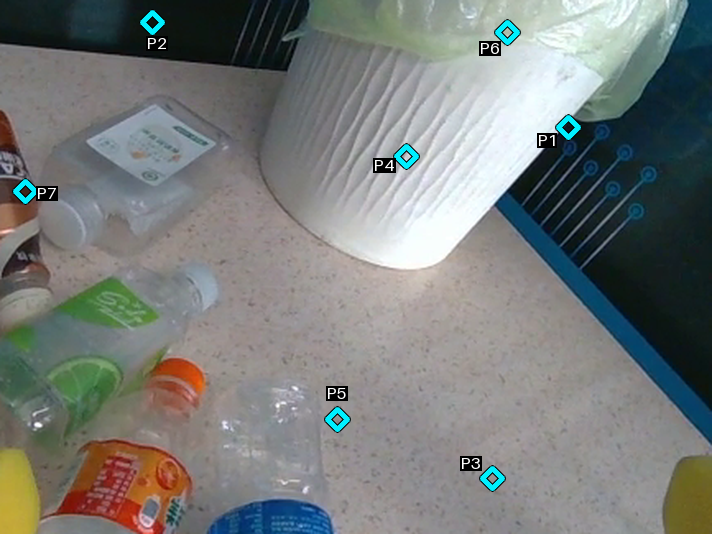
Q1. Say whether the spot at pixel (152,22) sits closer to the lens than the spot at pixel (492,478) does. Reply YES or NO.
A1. NO

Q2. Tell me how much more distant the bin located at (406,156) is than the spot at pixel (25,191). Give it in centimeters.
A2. around 11.1 cm

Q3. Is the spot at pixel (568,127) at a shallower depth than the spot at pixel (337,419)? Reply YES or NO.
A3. NO

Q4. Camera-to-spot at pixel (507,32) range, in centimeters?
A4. around 41.8 cm

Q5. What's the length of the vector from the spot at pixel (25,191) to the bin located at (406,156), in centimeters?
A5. around 26.9 cm

